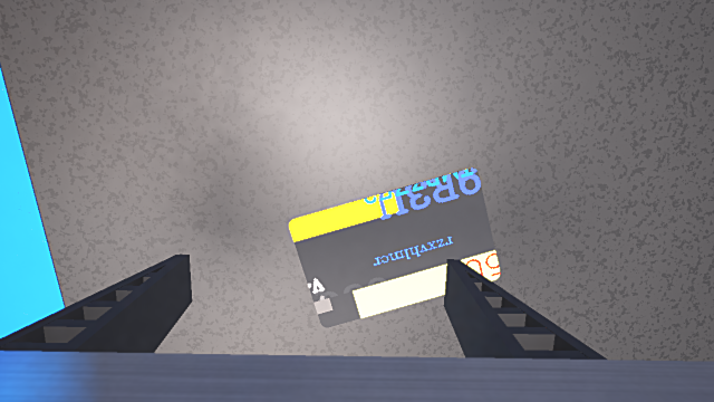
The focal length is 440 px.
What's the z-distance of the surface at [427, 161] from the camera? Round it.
approx. 19 cm
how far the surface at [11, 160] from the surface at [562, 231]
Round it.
approx. 112 cm
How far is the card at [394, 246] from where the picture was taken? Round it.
approx. 20 cm
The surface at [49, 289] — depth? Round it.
approx. 101 cm
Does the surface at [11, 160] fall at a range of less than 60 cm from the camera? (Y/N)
N
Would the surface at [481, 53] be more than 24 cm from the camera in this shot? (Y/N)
N
